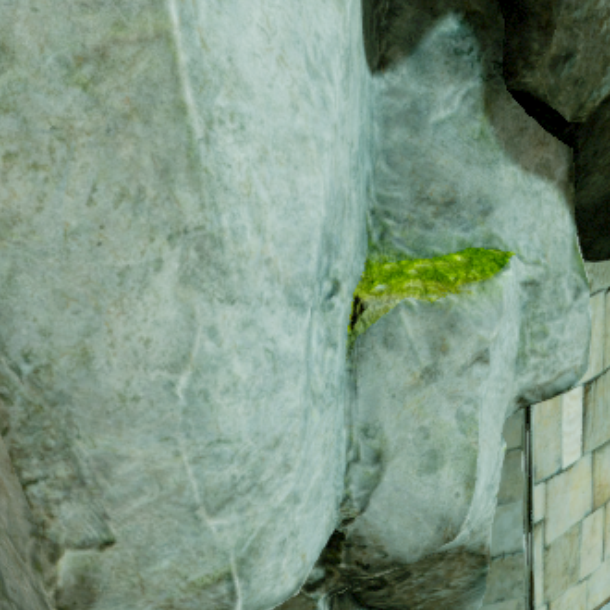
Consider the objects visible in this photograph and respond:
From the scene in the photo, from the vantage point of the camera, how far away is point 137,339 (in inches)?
63.4

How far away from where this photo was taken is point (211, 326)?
165 cm

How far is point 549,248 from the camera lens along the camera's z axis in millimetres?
3053

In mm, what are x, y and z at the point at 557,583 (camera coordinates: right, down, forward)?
(2602, 2921, 6259)

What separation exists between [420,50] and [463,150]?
47 cm

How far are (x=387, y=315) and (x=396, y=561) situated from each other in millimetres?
1095

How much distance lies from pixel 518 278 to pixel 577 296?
1.45ft

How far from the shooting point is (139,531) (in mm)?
1737

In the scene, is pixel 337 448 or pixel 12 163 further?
pixel 337 448

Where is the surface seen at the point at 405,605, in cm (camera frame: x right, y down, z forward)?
(54, 164, 317)

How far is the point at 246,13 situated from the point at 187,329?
0.92 meters

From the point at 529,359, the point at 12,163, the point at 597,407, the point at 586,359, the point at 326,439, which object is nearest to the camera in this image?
the point at 12,163

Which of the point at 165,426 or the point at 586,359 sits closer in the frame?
the point at 165,426

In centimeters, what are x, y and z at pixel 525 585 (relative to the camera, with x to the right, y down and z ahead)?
(184, 237, 503)

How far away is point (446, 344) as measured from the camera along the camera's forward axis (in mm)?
2498

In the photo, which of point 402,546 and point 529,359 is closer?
point 402,546

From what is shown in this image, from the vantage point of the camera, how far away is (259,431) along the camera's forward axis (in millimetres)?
1812

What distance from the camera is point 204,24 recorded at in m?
1.63

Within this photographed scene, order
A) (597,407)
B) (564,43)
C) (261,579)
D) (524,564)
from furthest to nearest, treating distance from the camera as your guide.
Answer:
(597,407) → (524,564) → (564,43) → (261,579)

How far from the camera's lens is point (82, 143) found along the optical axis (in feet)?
5.06

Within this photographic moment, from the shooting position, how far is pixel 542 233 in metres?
3.02

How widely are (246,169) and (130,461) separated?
0.92m

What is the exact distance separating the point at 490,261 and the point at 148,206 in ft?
5.55
